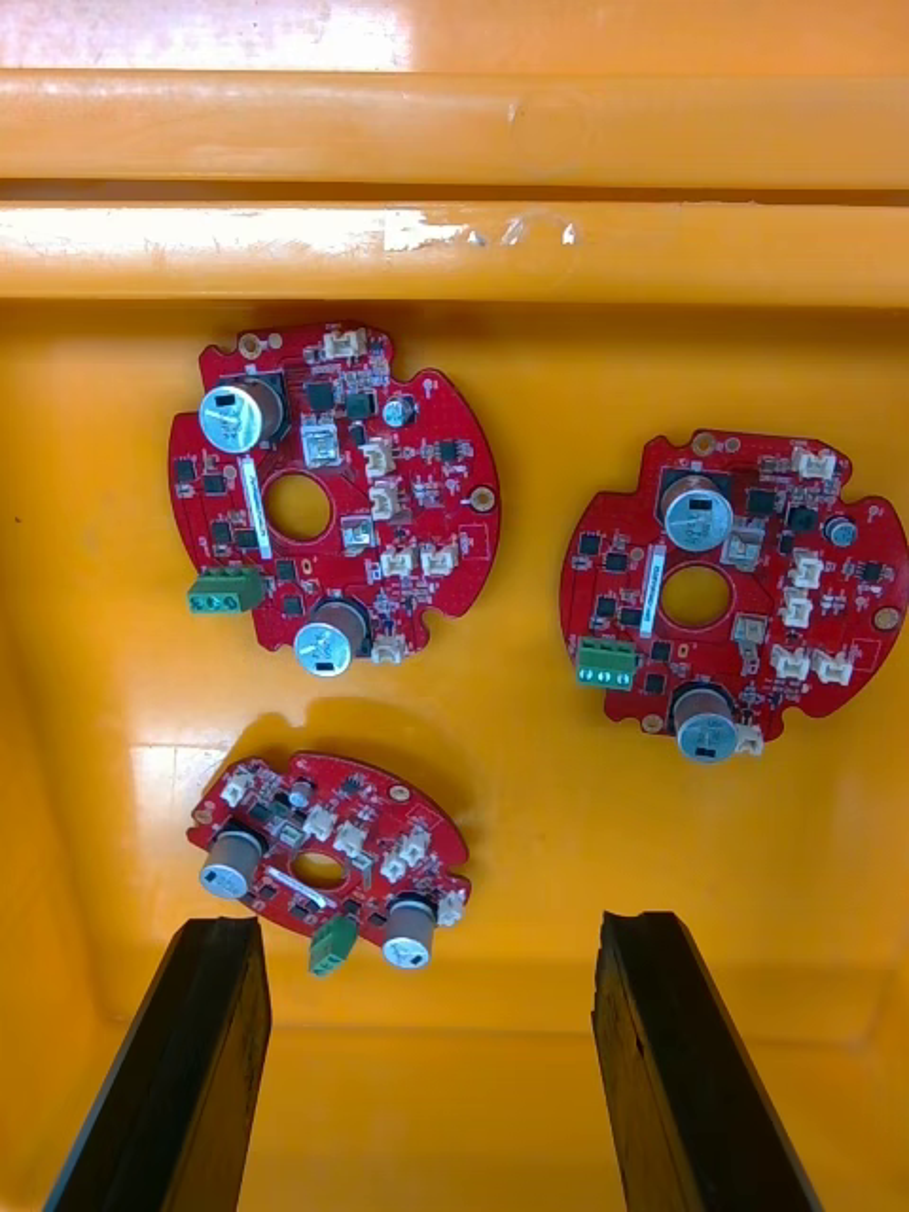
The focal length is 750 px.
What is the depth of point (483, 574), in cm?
19.7
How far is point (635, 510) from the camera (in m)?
0.200
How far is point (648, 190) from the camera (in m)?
0.118
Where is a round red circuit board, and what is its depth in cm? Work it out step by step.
Position in the image: (383, 839)
Opposite edges: (205, 797), (464, 901)
Apparent size = sqrt((464 - 205)**2 + (901 - 797)**2) = 279 px
True size ~ 9.2 cm
Distance from the camera = focal length * true size / apparent size = 750 * 9.2 / 279 = 24.7 cm
